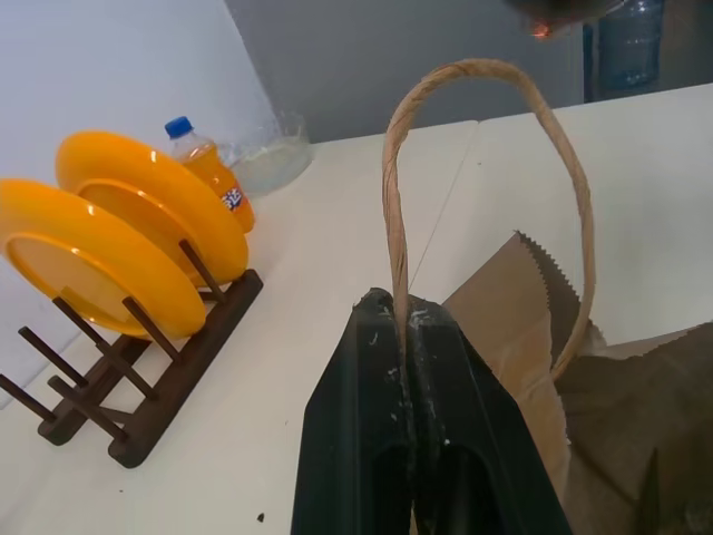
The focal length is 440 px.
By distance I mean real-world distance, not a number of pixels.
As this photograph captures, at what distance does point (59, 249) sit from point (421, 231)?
1.004 feet

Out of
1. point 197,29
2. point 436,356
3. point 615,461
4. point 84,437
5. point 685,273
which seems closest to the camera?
point 436,356

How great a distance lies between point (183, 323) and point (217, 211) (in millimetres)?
98

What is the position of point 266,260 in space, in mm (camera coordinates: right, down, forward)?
(-100, -14, 495)

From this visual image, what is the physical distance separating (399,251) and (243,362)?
1.048 feet

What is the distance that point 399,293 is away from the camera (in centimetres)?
8.7

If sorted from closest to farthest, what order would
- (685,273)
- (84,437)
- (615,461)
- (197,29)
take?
(615,461), (685,273), (84,437), (197,29)

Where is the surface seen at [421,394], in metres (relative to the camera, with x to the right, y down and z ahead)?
(0.010, 0.018, 0.065)

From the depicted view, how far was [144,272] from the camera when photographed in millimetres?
314

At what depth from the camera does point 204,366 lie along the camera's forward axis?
38.6cm

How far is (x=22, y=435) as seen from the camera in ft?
1.322

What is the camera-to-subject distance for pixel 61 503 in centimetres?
33.0

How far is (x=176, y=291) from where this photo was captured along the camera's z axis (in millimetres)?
333

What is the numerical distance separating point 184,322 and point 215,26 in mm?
543

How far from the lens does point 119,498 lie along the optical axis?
0.315 meters

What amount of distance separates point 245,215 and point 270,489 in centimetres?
35.3

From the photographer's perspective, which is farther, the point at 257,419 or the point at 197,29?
the point at 197,29

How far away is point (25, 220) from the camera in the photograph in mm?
296

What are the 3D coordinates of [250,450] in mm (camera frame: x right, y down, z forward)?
(-75, 126, 310)

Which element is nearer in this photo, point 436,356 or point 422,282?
point 436,356

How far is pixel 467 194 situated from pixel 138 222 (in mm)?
319

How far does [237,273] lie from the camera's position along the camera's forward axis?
42.4 centimetres

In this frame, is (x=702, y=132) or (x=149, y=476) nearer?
(x=149, y=476)
